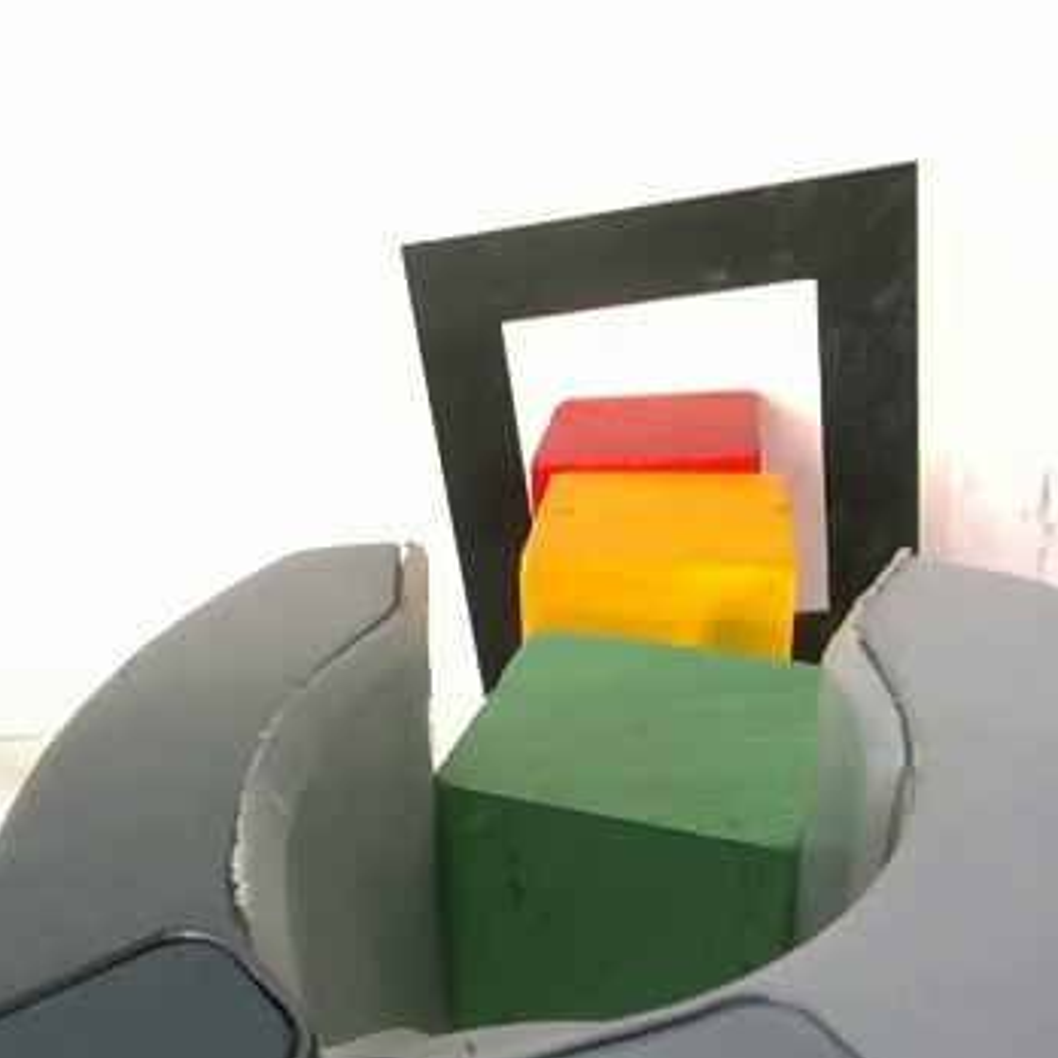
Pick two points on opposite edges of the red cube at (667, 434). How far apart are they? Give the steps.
Actual size ≈ 4.3 cm
Endpoints: (536, 457), (758, 419)
Size in the image = √((758 − 536)² + (457 − 419)²) = 225 px
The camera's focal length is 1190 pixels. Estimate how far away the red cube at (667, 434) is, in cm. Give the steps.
Distance = focal length × actual size / size in the image = 1190 × 4.3 / 225 = 22.7 cm
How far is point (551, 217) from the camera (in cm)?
23.0
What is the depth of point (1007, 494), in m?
0.236
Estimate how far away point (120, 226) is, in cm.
25.0
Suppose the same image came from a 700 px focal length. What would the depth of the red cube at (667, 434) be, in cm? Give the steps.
Distance = focal length × actual size / size in the image = 700 × 4.3 / 225 = 13.4 cm
